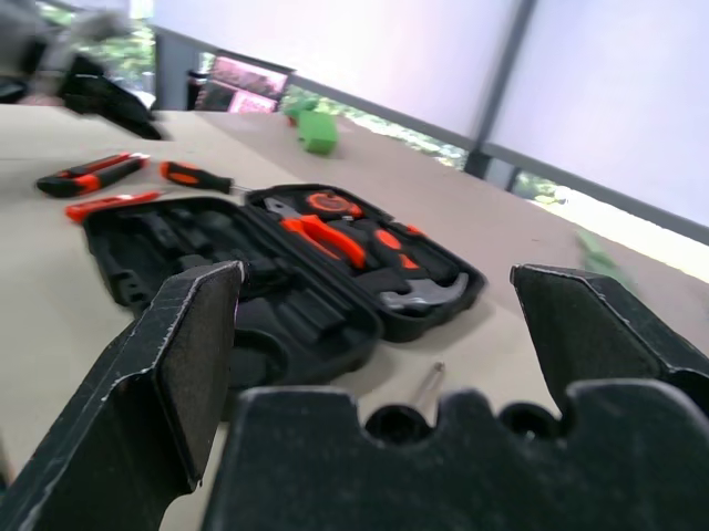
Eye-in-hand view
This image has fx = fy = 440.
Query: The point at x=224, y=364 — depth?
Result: About 8.7 centimetres
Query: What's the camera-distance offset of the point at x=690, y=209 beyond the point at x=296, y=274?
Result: About 33.0 centimetres
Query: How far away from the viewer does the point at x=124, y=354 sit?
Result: About 6.0 centimetres
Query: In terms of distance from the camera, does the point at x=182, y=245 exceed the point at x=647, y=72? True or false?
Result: False
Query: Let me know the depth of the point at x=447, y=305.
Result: About 36.9 centimetres
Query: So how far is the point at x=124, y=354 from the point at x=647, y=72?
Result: About 88.0 centimetres
